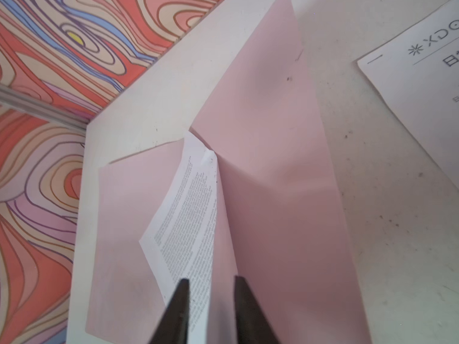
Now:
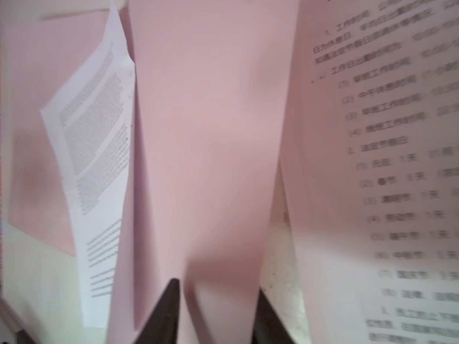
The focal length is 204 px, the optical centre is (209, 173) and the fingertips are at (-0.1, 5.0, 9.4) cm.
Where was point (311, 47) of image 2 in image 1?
[450, 98]
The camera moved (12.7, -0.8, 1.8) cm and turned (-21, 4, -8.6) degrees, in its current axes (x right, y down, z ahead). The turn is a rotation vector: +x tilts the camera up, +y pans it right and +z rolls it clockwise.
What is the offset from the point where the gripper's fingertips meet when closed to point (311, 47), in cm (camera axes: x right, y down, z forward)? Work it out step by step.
Same point in image 1: (450, 98)
Lens distortion: small
With the camera's turn undone = (450, 98) rotated by (21, -4, 8.6) degrees = (473, 52)
Parallax in x = 473 − 311 = 162 px
Pixels from centre = 473 − 209 = 264 px
Depth = (focal length × move right − pixels from centre × move ahead) ÷ parallax = (204 × 12.7 − 264 × 1.8) ÷ 162 = (2590.8 − 475.2) ÷ 162 = 2115.6 ÷ 162 = 13.1 cm
Right of the camera ≈ 6.6 cm
Down from the camera ≈ -7.6 cm
Offset = (right, down, depth) − fingertips = (6.6, -7.6, 13.1) − (-0.1, 5.0, 9.4) = (6.7, -12.6, 3.7) cm
Between the fingers? no
